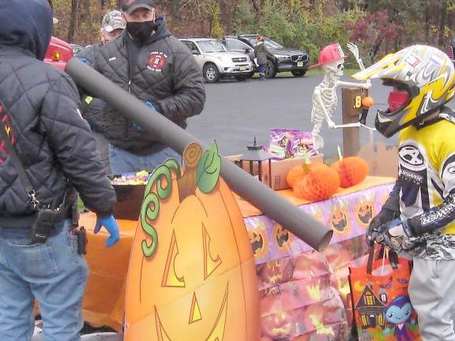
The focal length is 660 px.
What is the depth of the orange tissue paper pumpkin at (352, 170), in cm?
398.0
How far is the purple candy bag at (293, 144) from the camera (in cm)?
424.6
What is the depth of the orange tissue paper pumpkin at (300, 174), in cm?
388.3
